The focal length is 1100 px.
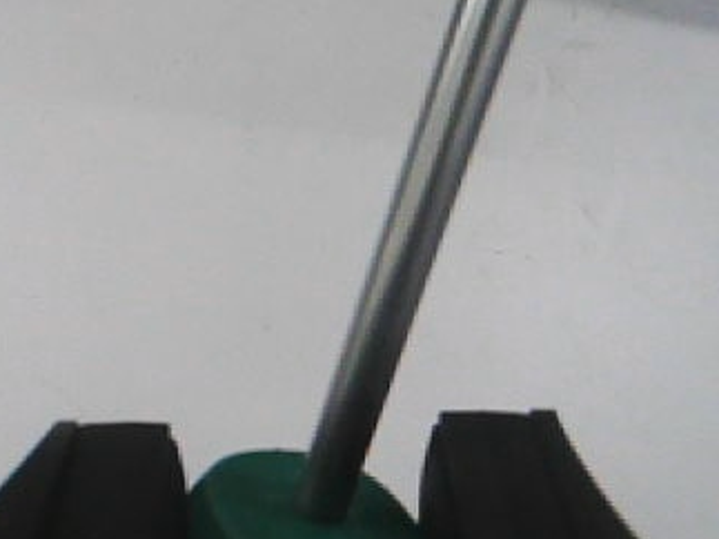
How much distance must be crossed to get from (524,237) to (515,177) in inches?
1.15

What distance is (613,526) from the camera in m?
0.09

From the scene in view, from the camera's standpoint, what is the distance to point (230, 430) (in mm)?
392

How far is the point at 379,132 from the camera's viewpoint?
0.47 metres

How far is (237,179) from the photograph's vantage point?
437 mm

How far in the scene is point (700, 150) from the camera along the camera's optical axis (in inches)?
20.21

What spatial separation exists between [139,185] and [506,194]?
156 mm

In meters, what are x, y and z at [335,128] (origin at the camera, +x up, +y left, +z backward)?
(0.060, 0.010, -0.461)

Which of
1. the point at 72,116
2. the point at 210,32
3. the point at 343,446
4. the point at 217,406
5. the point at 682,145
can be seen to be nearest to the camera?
the point at 343,446

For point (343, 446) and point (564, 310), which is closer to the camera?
point (343, 446)

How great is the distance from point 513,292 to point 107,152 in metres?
0.17

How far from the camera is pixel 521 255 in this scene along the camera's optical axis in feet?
1.51

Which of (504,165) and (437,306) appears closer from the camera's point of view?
(437,306)

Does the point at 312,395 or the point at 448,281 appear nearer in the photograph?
the point at 312,395

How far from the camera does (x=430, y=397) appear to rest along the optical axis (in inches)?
16.55

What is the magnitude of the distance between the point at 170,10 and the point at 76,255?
124mm

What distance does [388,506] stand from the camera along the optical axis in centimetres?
11.0

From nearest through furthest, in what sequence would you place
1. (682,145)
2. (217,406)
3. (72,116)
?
(217,406) < (72,116) < (682,145)

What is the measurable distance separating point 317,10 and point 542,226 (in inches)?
5.41

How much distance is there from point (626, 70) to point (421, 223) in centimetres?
43.9

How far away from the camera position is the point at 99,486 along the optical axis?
0.310 ft

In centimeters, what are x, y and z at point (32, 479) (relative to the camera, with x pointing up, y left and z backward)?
(-1.8, 2.8, -9.5)

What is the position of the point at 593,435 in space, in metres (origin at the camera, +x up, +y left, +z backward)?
(-0.063, -0.089, -0.432)
